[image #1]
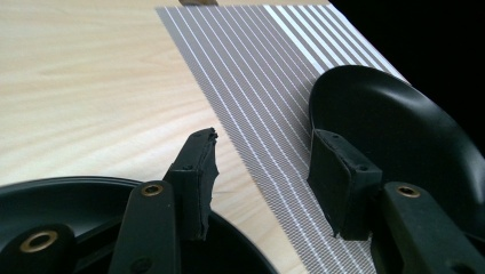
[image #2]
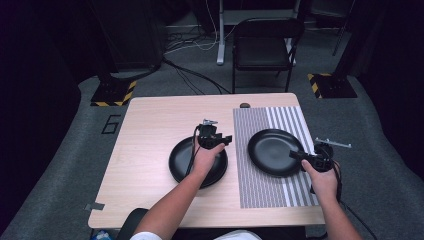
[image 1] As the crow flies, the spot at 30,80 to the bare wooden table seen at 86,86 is 35 millimeters.
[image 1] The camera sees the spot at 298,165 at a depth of 213 millimeters.
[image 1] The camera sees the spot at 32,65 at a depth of 184 millimeters.
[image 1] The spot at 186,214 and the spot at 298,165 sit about 152 millimeters from each other.
